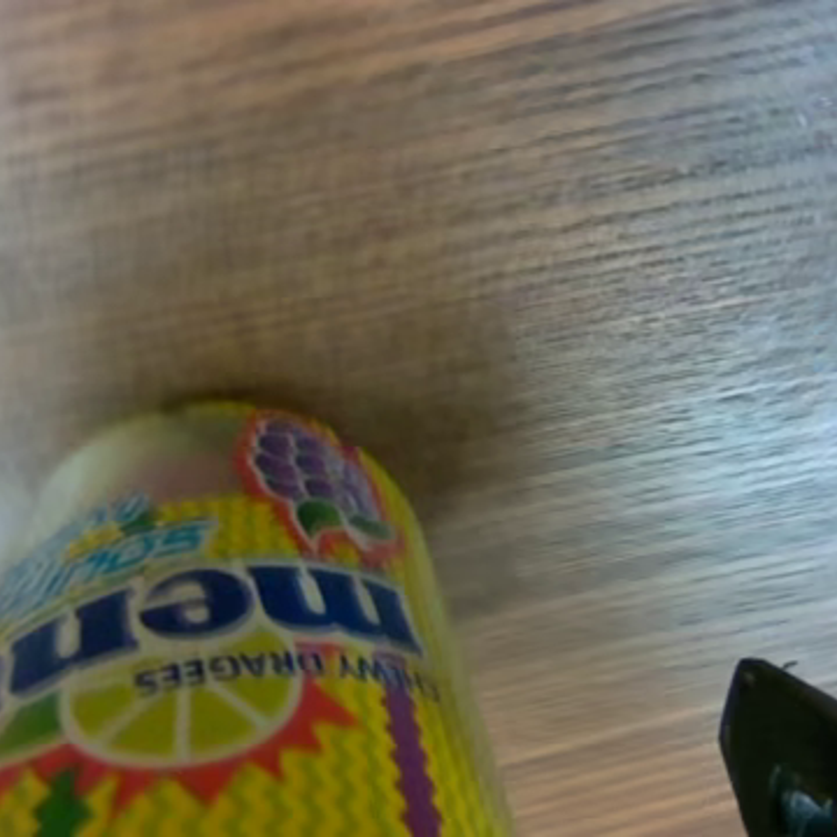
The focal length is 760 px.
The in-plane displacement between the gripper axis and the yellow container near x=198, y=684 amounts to 1 centimetre left and 3 centimetres up.
